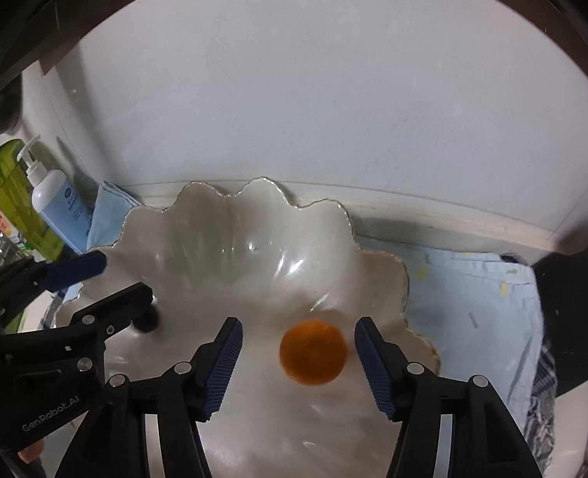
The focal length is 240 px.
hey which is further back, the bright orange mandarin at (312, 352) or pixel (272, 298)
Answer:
pixel (272, 298)
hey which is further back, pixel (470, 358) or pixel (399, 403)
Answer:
pixel (470, 358)
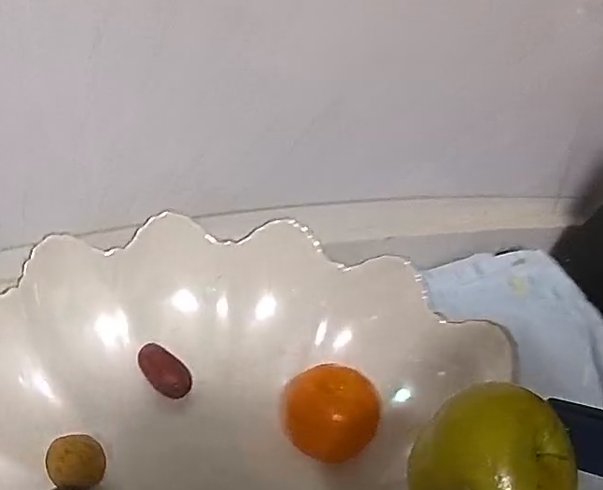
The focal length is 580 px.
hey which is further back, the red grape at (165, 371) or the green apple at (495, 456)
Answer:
red grape
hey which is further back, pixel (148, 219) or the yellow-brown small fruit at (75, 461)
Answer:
pixel (148, 219)
